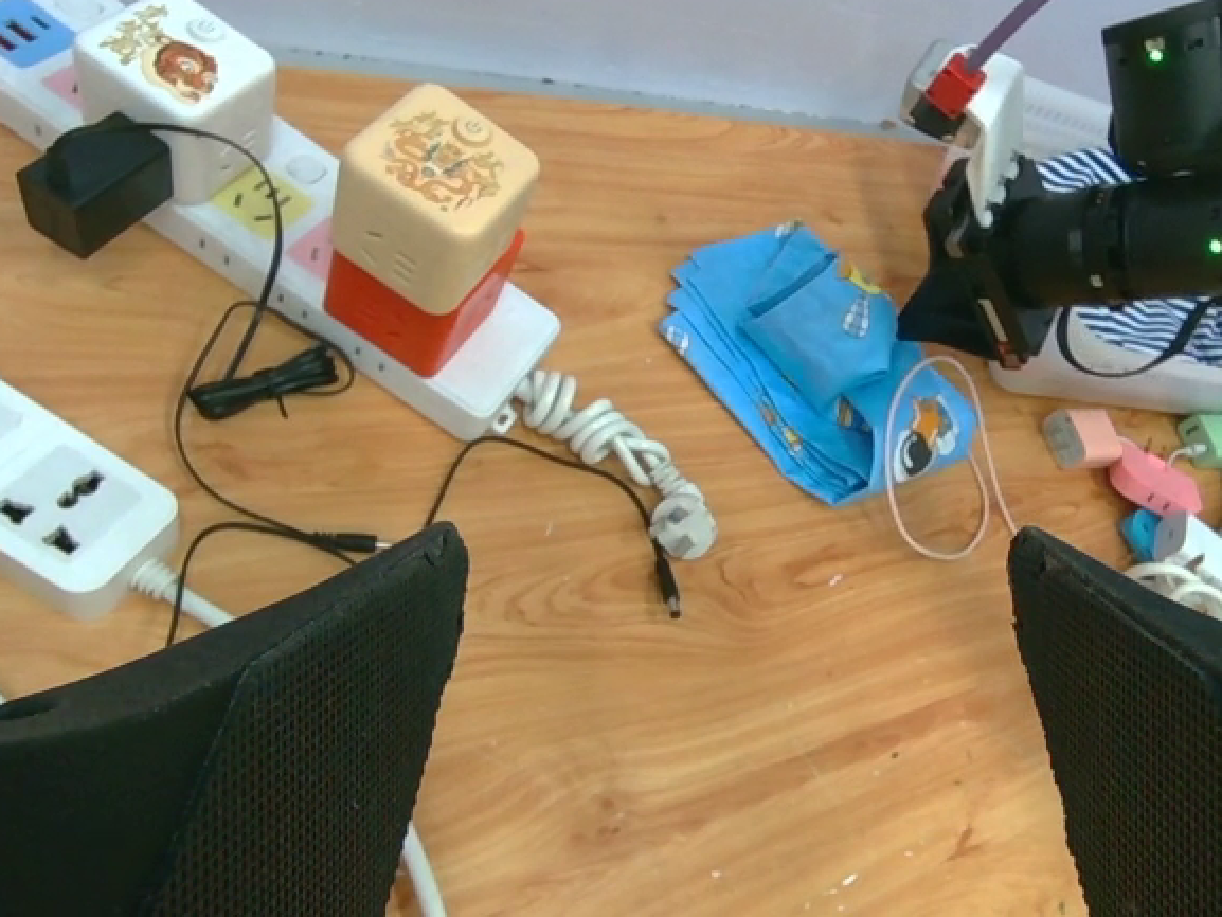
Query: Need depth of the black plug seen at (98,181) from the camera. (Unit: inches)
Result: 13.9 inches
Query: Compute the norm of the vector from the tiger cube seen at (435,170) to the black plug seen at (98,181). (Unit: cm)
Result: 14.1 centimeters
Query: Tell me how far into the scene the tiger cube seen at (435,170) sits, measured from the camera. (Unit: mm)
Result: 330 millimeters
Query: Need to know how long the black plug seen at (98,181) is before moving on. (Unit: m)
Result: 0.060 meters
